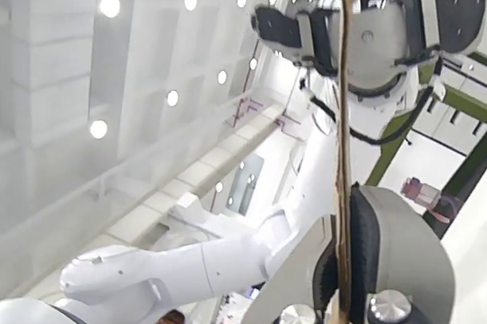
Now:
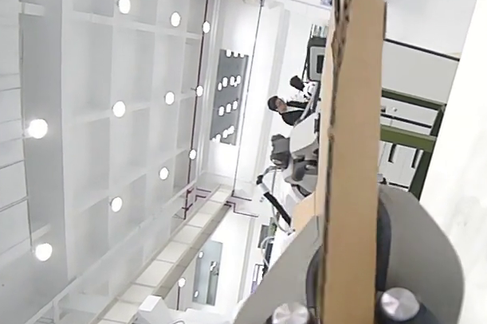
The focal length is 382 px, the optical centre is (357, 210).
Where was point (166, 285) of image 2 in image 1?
[205, 187]
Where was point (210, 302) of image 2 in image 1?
[241, 211]
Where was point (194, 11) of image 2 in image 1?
out of view
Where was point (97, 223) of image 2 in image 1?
[152, 112]
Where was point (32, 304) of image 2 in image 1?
[81, 174]
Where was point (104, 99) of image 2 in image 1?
out of view
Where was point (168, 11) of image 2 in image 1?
out of view
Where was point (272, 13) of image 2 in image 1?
out of view
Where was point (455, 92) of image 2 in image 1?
out of view
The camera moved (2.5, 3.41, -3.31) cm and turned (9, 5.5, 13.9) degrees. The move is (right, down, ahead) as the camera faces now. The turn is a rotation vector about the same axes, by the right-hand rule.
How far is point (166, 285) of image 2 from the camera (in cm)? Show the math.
Same point in image 1: (205, 187)
Lens distortion: small
Without the rotation = (205, 187) rotated by (-9, -5.5, -13.9) degrees = (165, 291)
Parallax in y = 291 - 285 = 6 px, too small to triangulate
Depth by eye ≈ 625.1 cm
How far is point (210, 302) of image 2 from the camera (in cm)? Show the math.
Same point in image 1: (241, 211)
Lens distortion: small
Without the rotation = (241, 211) rotated by (-9, -5.5, -13.9) degrees = (209, 306)
Parallax in y = 306 - 302 = 4 px, too small to triangulate
Depth by eye ≈ 652.3 cm
